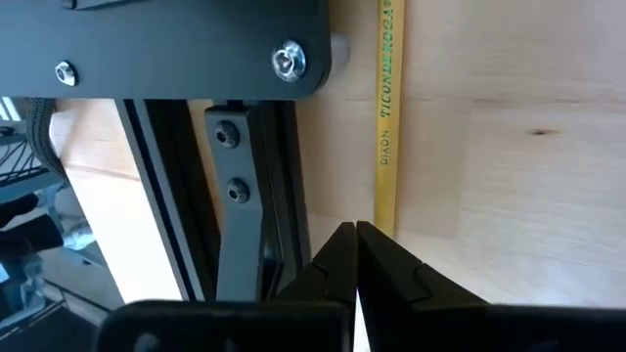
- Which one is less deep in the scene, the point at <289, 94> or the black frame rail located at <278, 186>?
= point at <289, 94>
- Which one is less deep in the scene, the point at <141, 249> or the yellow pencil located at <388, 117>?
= yellow pencil located at <388, 117>
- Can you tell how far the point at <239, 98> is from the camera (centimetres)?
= 9.1
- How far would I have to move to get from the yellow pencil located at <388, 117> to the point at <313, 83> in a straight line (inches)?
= 1.1
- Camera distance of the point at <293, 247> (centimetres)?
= 12.5
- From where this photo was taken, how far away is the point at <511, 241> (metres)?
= 0.099
